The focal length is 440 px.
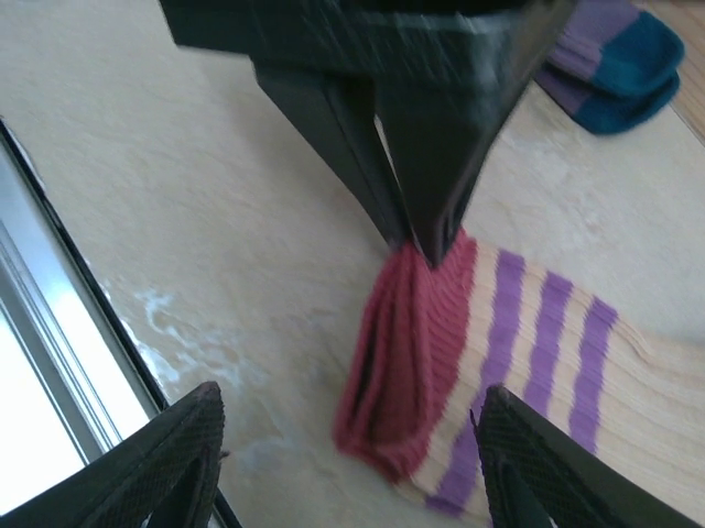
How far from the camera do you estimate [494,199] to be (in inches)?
7.26

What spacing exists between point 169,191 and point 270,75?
0.078 metres

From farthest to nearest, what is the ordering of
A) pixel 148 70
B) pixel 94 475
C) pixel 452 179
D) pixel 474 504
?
pixel 148 70 > pixel 474 504 > pixel 452 179 > pixel 94 475

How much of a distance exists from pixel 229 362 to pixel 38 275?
61 millimetres

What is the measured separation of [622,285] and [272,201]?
6.09 inches

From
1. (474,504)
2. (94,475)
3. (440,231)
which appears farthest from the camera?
(474,504)

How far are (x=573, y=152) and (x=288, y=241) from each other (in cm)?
14.8

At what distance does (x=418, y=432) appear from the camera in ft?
0.425

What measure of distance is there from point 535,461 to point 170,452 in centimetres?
6.1

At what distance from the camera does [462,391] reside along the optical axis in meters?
0.148

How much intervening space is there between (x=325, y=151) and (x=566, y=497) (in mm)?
80

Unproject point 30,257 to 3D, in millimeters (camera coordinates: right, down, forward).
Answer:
(-95, -1, 127)

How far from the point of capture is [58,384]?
0.389 ft

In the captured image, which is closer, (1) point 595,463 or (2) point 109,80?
(1) point 595,463

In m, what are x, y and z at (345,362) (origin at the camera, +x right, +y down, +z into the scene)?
(-0.002, 0.033, 0.143)

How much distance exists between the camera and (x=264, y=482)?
125mm

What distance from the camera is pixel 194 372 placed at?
0.129m

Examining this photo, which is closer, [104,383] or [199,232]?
[104,383]

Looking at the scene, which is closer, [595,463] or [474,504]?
[595,463]

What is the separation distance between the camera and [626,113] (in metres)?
0.212

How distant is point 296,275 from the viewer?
0.487 ft

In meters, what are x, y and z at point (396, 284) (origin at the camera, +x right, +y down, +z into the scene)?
(0.014, 0.007, 0.137)

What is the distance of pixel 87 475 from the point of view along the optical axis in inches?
2.37
